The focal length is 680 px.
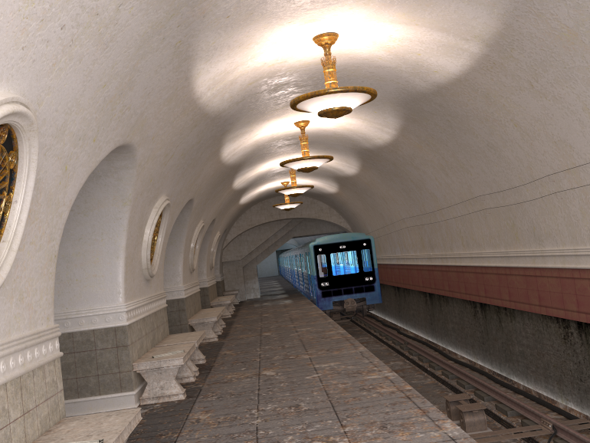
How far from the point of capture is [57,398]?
528 centimetres

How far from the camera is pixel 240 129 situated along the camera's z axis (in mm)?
11213

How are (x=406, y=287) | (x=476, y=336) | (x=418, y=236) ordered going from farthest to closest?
(x=406, y=287), (x=418, y=236), (x=476, y=336)

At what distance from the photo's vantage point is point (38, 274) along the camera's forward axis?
5.08 meters

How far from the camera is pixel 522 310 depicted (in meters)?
10.5

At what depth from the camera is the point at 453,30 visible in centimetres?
722

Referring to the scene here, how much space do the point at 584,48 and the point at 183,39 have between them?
11.9 ft

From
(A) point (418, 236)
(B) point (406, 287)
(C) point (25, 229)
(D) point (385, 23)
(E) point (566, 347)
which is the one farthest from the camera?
(B) point (406, 287)

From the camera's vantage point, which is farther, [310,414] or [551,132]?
[551,132]

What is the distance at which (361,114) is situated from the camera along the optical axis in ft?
38.8

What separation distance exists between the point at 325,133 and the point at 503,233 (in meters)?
4.58

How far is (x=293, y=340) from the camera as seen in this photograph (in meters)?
12.7

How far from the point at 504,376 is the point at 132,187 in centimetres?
747

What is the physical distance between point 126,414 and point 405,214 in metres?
12.5

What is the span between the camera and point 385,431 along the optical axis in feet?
18.7

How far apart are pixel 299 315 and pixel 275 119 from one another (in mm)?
7427

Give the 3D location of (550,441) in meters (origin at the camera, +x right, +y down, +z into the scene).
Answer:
(3.02, 2.59, 8.04)

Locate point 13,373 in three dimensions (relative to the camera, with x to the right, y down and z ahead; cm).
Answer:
(-182, 99, 444)

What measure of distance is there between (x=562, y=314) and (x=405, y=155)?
5.12 m

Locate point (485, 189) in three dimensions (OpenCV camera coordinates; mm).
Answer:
(3062, -512, 10886)

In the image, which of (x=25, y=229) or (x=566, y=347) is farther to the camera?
(x=566, y=347)

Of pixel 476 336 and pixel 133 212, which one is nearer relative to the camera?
pixel 133 212

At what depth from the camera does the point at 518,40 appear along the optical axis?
22.2 feet
